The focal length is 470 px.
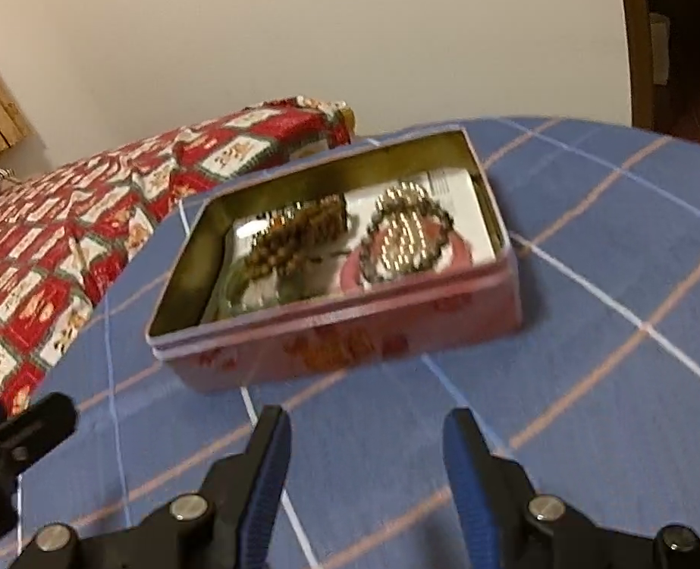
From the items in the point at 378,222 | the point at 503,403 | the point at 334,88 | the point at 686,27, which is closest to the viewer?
the point at 503,403

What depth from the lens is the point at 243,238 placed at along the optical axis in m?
0.35

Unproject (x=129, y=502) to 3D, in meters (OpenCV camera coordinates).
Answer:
(-0.123, 0.119, 0.216)

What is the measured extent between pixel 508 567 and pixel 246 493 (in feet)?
0.16

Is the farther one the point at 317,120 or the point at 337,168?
the point at 317,120

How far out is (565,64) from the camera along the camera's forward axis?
113.8cm

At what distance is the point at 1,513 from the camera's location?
0.306 feet

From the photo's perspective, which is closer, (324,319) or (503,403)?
(503,403)

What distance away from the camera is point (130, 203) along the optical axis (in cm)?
50.5

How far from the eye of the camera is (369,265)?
0.917ft

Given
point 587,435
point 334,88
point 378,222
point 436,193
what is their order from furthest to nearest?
1. point 334,88
2. point 436,193
3. point 378,222
4. point 587,435

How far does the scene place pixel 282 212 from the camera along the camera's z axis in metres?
0.35

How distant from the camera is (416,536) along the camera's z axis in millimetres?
162

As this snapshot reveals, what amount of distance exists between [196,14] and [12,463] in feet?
5.80

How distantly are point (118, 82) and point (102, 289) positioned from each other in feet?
6.30

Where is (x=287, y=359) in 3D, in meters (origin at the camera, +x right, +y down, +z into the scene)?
(-0.032, 0.039, 0.235)

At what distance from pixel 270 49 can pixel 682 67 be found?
6.147 ft

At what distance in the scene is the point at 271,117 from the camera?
24.89 inches

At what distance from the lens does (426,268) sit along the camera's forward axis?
0.26 m

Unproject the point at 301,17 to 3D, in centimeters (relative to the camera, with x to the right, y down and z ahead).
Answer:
(-16.2, -88.1, 134.9)

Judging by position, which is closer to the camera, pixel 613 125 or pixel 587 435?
pixel 587 435

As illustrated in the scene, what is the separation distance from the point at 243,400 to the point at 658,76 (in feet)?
6.64

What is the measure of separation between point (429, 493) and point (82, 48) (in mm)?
2393
